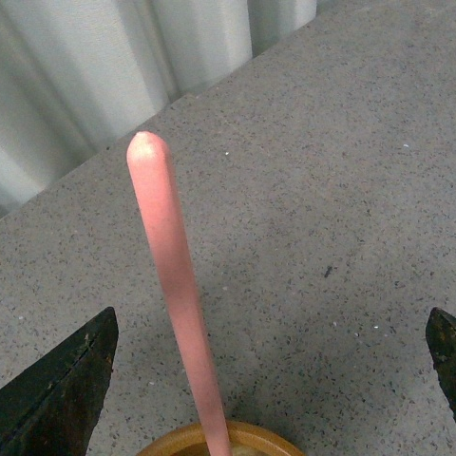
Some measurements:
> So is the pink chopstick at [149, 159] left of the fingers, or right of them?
left
